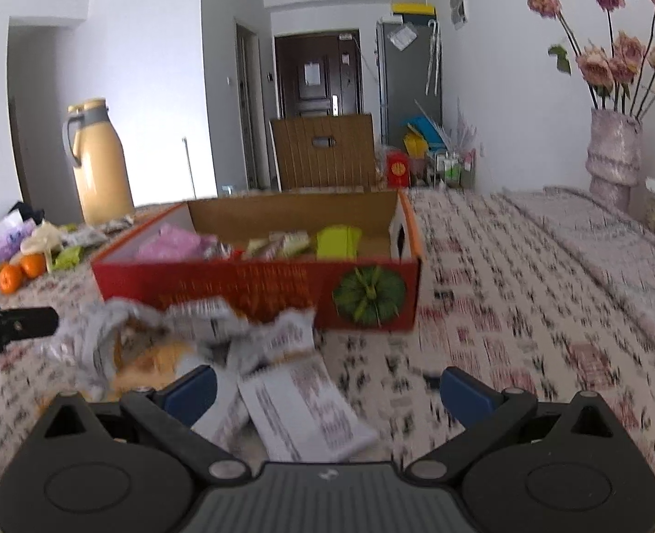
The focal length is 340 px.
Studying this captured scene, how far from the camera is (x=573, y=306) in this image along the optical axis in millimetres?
294

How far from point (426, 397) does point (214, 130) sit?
301.8cm

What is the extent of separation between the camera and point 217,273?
0.277 metres

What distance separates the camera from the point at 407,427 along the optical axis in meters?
0.195

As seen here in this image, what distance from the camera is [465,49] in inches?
71.35

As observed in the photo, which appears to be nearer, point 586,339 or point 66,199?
point 586,339

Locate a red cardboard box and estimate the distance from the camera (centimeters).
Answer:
(255, 285), 27.7 centimeters

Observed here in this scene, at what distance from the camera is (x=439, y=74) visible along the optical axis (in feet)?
8.541

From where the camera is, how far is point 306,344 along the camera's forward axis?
8.90 inches

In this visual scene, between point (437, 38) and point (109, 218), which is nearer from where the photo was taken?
point (109, 218)

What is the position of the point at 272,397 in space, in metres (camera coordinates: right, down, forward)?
(-0.035, 0.082, 0.204)

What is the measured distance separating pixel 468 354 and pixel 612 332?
0.169m

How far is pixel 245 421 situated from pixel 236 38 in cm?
384.2

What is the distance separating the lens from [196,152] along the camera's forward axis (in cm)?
271.4

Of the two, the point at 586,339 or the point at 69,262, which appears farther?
the point at 69,262

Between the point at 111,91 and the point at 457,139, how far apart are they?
3.098m

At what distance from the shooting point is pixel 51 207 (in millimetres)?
3082

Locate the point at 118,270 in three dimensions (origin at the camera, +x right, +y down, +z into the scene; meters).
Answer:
(-0.205, 0.001, 0.293)
